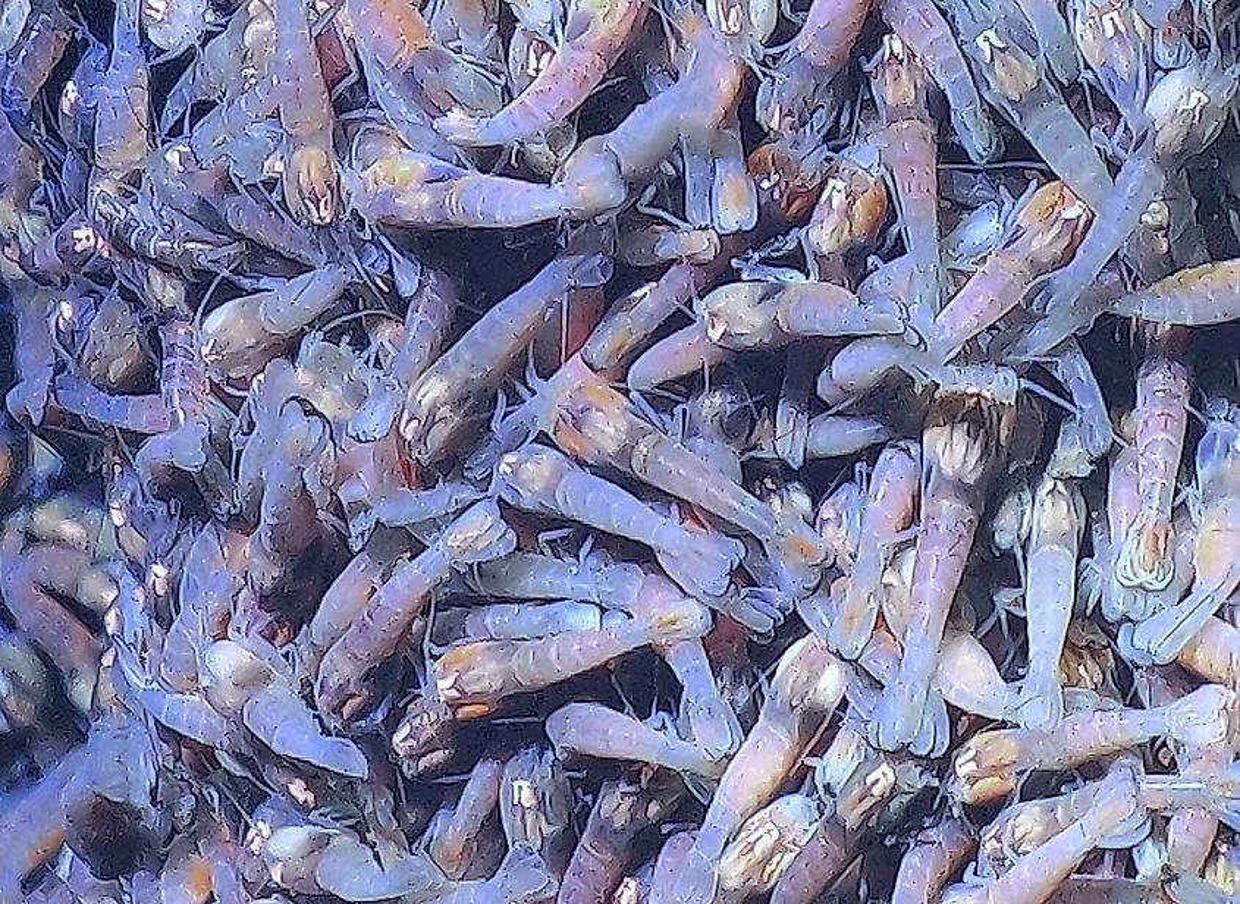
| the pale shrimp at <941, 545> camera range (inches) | 12 |
